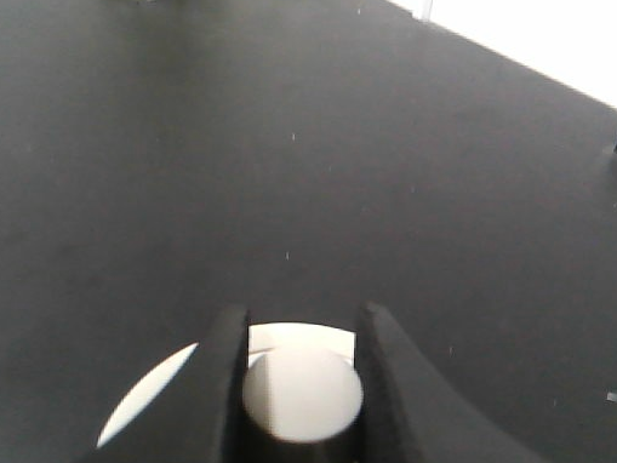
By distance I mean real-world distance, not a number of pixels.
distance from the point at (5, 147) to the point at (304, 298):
27.8 cm
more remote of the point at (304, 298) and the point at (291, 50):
The point at (291, 50)
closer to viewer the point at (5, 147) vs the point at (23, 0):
The point at (5, 147)
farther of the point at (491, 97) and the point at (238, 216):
The point at (491, 97)
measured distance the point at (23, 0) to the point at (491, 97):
60.8 cm
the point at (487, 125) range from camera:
59.1 cm
